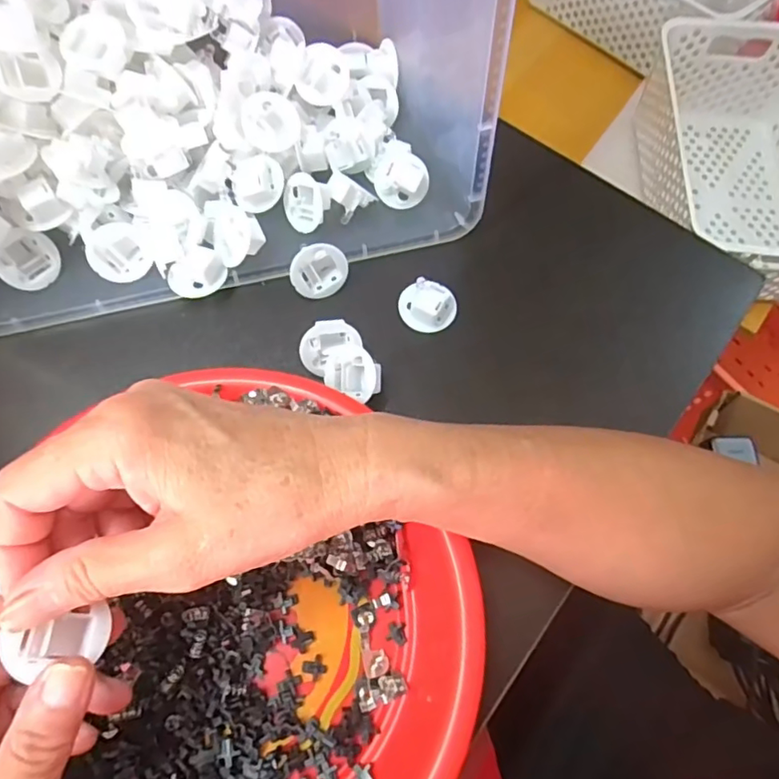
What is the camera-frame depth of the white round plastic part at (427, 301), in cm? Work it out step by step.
Opposite edges: (397, 305), (457, 305)
True size across the view ≈ 3.4 cm
Size in pixels = 457 - 397 = 60 px
Focal length ≈ 560 px
Distance from the camera = focal length * true size / size in pixels = 560 * 3.4 / 60 = 31.7 cm
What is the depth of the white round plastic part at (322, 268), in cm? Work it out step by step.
Opposite edges: (289, 271), (348, 271)
True size across the view ≈ 3.4 cm
Size in pixels = 348 - 289 = 59 px
Distance from the camera = focal length * true size / size in pixels = 560 * 3.4 / 59 = 32.3 cm
